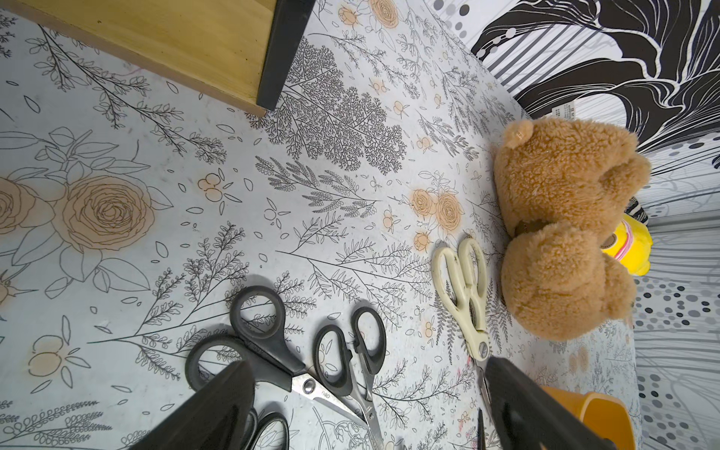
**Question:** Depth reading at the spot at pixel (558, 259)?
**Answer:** 23.6 cm

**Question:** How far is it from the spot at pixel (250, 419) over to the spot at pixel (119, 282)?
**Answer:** 10.7 cm

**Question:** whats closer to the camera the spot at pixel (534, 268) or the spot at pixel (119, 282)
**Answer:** the spot at pixel (119, 282)

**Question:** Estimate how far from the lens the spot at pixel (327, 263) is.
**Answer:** 20.4 cm

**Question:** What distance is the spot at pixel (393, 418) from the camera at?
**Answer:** 21.7 cm

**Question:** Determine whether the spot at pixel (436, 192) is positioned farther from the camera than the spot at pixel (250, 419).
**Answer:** yes

